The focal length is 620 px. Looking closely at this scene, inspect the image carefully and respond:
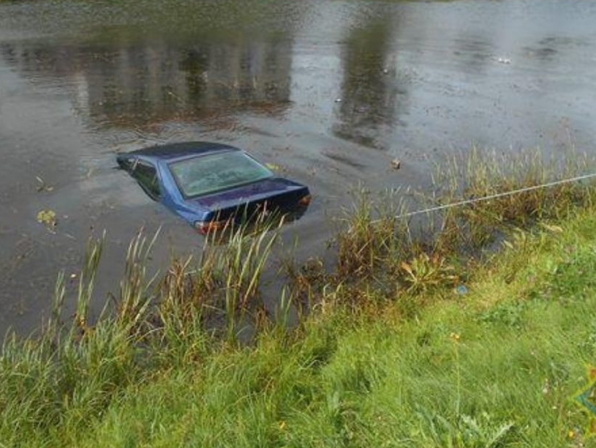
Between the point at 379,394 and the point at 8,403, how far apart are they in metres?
3.12

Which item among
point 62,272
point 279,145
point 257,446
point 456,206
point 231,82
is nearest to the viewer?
point 257,446

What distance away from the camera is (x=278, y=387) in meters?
5.27

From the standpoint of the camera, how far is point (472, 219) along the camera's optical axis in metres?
9.22

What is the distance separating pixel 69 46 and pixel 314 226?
634 inches

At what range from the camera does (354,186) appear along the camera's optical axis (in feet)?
35.4

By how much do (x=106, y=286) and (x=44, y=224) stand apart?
2056mm

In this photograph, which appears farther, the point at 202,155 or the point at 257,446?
the point at 202,155

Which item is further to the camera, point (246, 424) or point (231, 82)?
point (231, 82)

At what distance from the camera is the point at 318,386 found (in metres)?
5.24

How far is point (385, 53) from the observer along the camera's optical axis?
2275 centimetres

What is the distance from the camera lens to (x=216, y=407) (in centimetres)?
493

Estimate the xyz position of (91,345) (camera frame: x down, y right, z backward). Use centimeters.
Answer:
(111, -190, -574)

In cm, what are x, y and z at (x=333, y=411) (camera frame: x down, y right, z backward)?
(134, 25, -447)

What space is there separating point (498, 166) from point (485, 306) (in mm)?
5388

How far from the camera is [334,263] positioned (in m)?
8.50

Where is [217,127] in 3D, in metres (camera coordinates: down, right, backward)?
(-2.17, -1.80, -13.75)

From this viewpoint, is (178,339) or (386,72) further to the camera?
(386,72)

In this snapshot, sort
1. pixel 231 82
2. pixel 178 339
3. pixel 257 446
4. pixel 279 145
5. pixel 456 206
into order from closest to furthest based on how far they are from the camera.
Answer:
1. pixel 257 446
2. pixel 178 339
3. pixel 456 206
4. pixel 279 145
5. pixel 231 82

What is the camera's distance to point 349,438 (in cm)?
409

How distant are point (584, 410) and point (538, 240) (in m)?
5.20

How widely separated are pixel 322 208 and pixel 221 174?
1.90 meters

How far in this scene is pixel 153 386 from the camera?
18.0 feet
